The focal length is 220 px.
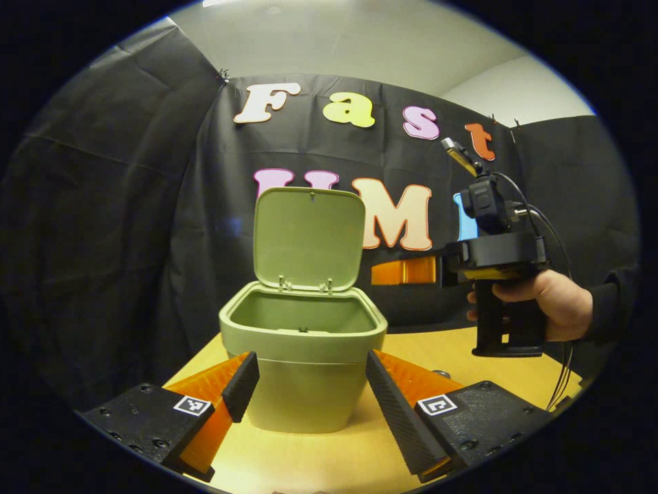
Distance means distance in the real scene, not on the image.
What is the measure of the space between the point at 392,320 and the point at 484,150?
1.018 m

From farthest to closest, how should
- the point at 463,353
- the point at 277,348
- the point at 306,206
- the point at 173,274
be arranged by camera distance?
the point at 173,274, the point at 463,353, the point at 306,206, the point at 277,348

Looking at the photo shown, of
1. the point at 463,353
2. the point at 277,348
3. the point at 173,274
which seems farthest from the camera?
the point at 173,274

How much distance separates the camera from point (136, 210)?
461 millimetres

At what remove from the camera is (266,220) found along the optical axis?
333mm

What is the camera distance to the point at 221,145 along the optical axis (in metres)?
0.701

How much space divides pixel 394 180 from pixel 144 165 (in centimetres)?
88.7

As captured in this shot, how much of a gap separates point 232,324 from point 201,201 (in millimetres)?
706

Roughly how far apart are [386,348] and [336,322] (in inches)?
12.71

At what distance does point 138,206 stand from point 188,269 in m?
0.357

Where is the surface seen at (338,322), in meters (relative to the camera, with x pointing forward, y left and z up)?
(0.379, -0.019, -0.157)

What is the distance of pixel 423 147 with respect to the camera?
0.785 metres

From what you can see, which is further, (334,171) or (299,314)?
(334,171)

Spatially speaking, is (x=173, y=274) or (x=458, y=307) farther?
(x=458, y=307)

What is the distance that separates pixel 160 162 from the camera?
51.9 cm

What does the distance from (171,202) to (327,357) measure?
79.5 cm

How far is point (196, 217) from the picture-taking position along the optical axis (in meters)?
0.706

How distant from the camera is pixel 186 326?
2.445 ft

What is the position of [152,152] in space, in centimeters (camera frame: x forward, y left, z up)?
(46.1, 56.3, 35.4)

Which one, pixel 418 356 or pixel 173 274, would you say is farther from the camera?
pixel 173 274

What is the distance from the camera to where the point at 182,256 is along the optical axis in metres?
0.704

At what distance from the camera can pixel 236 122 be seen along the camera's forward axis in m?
0.703

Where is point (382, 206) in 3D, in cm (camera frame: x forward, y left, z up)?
(76.5, -19.8, 16.6)
